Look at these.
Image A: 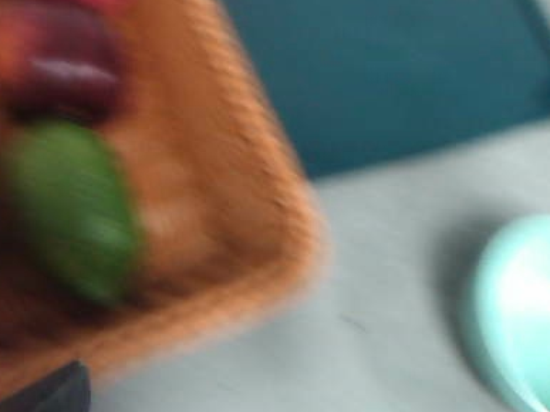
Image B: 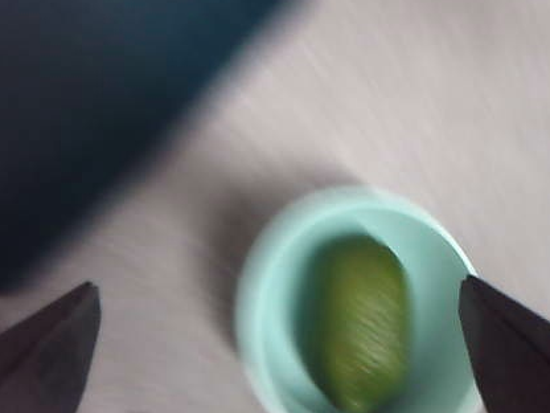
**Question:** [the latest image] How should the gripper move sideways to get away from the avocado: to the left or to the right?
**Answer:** left

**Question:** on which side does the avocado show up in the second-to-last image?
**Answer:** left

